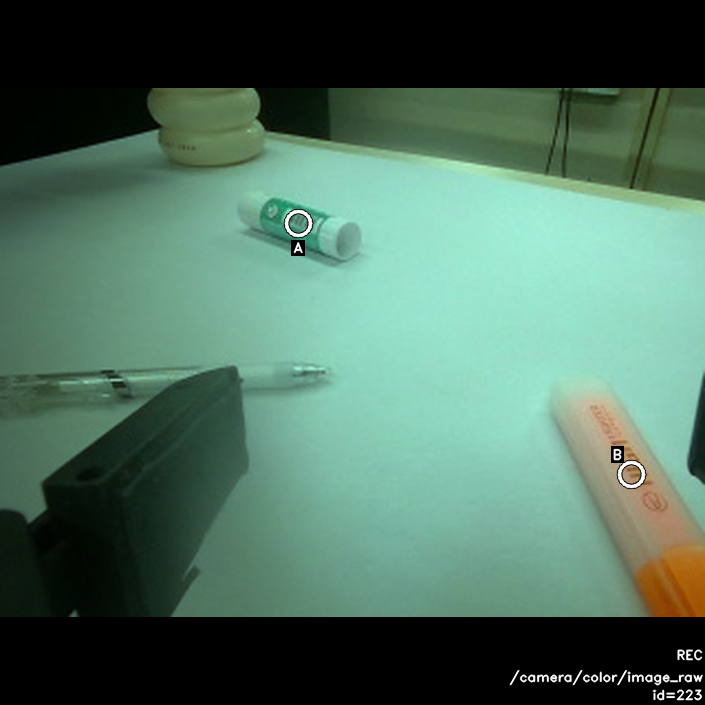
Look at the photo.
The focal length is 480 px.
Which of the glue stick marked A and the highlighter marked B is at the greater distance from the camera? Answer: glue stick
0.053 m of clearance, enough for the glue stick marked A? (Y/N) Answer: Y
